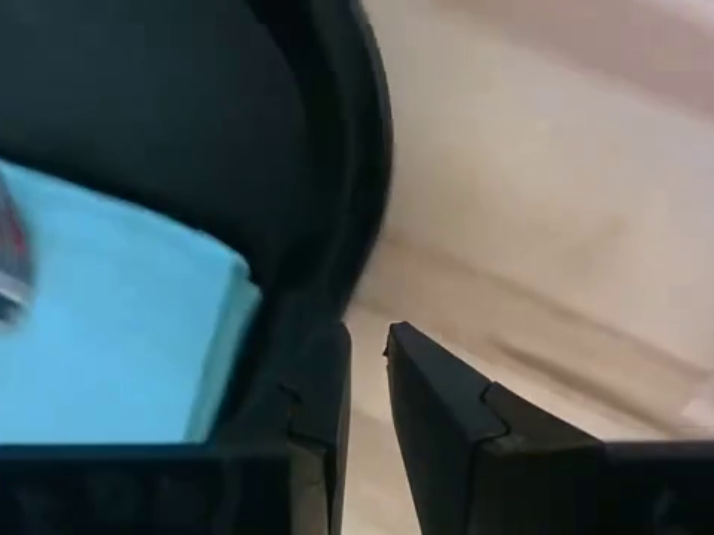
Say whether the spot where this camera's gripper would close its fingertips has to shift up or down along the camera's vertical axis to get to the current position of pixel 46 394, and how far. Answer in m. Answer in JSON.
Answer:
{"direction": "down", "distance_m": 0.022}

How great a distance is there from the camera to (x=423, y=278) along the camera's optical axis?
137 mm

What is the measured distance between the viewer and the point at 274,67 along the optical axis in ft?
0.401

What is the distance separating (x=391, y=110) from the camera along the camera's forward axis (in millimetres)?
123

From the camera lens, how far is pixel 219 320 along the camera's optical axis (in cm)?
13.6

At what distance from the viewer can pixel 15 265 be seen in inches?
5.37

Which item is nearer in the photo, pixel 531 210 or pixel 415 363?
pixel 415 363

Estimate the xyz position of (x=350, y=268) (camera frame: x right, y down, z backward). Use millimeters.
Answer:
(-2, 0, -138)

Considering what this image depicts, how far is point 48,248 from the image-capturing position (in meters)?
0.135

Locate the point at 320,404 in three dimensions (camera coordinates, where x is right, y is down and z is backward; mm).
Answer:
(-5, 19, -68)

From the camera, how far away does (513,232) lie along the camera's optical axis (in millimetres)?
130

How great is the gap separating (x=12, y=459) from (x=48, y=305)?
12.5cm

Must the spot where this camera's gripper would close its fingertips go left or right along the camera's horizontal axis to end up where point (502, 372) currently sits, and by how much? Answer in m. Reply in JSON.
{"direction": "right", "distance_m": 0.037}

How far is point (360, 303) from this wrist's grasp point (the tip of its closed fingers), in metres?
0.033

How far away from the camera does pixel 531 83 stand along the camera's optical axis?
117 millimetres

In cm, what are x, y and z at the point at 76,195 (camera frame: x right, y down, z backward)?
(-7.8, -2.0, -13.1)

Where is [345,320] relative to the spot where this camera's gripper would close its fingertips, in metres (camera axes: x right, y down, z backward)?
(-0.008, -0.003, -0.034)

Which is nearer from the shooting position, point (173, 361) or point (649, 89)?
point (649, 89)

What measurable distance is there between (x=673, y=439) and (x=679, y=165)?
81 mm

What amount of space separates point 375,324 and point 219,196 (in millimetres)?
58

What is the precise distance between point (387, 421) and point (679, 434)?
8.5 centimetres

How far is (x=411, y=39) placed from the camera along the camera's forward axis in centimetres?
11.7

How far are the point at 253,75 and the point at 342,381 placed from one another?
0.085 m

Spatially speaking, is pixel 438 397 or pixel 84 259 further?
pixel 84 259

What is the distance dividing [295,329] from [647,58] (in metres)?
0.111

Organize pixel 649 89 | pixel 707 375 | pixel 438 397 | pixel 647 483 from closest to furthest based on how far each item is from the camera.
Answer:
pixel 647 483 → pixel 438 397 → pixel 649 89 → pixel 707 375

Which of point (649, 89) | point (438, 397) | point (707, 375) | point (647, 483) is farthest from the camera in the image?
point (707, 375)
